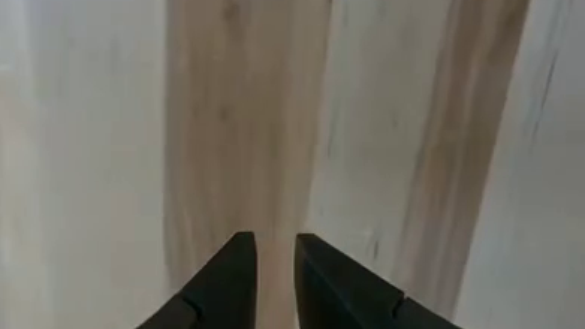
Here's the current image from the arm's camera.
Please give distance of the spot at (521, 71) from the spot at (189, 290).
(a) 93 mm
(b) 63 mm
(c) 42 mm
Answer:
(a) 93 mm
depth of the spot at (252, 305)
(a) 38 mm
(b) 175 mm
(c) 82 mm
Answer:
(c) 82 mm
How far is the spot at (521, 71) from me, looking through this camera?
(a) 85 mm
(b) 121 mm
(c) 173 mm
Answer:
(b) 121 mm
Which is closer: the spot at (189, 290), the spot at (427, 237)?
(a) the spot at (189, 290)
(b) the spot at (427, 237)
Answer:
(a) the spot at (189, 290)
